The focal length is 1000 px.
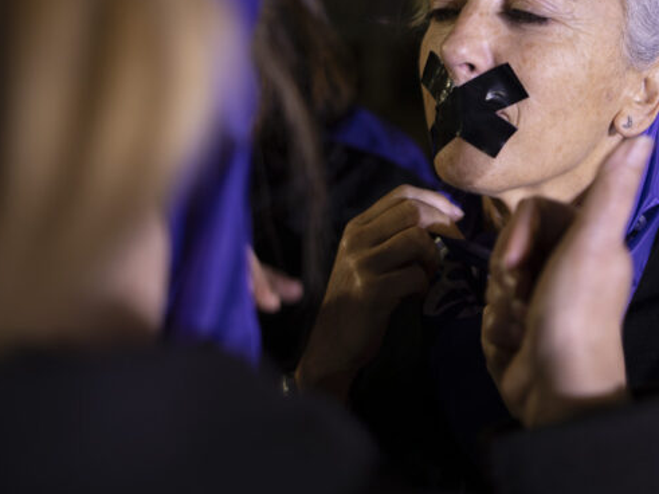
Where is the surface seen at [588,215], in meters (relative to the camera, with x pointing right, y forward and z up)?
(0.32, 1.24, 0.04)

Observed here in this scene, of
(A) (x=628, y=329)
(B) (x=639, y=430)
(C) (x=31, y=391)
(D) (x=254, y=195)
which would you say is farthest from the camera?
(D) (x=254, y=195)

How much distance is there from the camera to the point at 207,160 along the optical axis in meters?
1.10

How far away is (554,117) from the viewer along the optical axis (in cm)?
185

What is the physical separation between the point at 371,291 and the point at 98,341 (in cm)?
92

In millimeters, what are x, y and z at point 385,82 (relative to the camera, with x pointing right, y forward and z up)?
(1368, 24151, 3996)

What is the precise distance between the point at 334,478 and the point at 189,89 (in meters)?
0.34

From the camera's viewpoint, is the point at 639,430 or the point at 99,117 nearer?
the point at 99,117

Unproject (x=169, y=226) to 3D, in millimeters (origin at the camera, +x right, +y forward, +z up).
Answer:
(-178, 1130, 24)

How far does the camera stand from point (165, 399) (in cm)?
80

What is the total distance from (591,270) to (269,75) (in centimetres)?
50

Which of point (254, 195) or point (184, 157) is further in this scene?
point (254, 195)

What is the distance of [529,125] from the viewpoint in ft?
5.99

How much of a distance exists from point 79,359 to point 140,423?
69 mm

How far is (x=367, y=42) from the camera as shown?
21719 mm

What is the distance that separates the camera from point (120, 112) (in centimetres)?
79

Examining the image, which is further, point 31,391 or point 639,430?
point 639,430

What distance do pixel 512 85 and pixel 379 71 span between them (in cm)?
2182

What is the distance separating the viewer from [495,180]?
1831 mm

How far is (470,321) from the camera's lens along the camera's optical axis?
1827mm

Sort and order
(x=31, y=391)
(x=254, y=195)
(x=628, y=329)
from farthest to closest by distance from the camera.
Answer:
(x=254, y=195) > (x=628, y=329) > (x=31, y=391)

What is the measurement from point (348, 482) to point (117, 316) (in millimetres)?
252

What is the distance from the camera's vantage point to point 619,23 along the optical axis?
1876 millimetres
